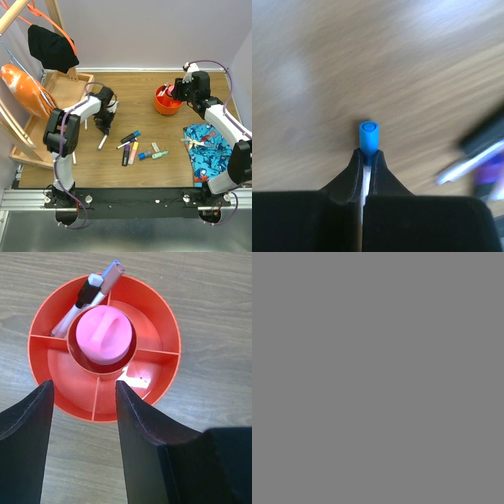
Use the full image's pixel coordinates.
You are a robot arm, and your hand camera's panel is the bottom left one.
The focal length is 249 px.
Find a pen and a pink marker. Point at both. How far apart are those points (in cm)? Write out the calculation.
Pen: pixel (87, 298), depth ≈ 25.1 cm
Pink marker: pixel (105, 335), depth ≈ 17.7 cm
Offset in the image plane ≈ 4.4 cm
Depth offset = 25.1 - 17.7 = 7.4 cm
Total distance = sqrt(offset in the image plane^2 + depth offset^2) = sqrt(4.4^2 + 7.4^2) = 8.6 cm
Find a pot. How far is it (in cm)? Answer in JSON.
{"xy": [42, 362], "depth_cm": 26.9}
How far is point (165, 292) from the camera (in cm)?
34.4
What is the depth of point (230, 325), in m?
0.325
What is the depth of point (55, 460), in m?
0.316
